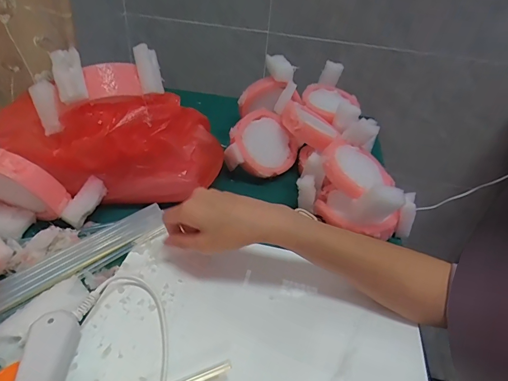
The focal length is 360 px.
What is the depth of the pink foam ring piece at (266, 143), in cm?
52.8
